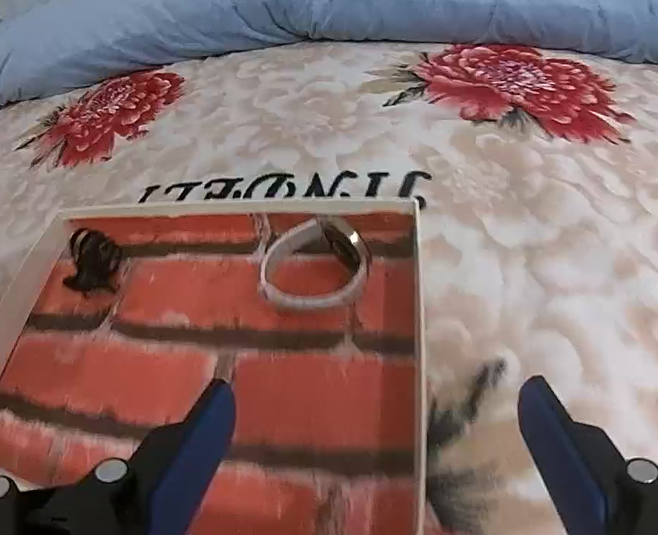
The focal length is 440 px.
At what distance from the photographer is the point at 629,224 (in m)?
0.29

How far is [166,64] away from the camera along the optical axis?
2.112ft

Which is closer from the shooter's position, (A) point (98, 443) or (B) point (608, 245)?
(A) point (98, 443)

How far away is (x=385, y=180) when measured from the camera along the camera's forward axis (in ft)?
1.22

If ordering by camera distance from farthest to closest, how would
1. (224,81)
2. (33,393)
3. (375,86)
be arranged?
(224,81) > (375,86) > (33,393)

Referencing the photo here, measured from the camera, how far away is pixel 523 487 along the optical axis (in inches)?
7.79

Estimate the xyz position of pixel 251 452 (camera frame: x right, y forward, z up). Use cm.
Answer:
(-4.5, 23.2, -10.4)

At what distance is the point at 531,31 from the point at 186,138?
485mm

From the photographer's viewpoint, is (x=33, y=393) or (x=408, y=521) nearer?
(x=408, y=521)

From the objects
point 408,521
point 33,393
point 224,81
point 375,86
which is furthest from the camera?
point 224,81

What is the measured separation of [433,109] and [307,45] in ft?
0.90

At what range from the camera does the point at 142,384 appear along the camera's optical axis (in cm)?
26.8

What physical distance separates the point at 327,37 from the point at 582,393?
582 millimetres

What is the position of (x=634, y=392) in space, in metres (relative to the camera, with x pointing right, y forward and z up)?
(0.182, 0.212, -0.077)

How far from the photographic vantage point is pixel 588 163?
0.35m

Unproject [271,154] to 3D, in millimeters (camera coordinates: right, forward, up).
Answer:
(-56, 416, 108)

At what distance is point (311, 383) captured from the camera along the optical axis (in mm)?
257

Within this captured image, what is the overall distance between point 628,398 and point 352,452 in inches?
6.58

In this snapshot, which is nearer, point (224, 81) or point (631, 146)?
point (631, 146)

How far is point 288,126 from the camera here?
449 mm

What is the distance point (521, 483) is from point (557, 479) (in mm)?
148

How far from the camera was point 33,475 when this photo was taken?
0.23 meters

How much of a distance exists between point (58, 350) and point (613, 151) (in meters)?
0.53
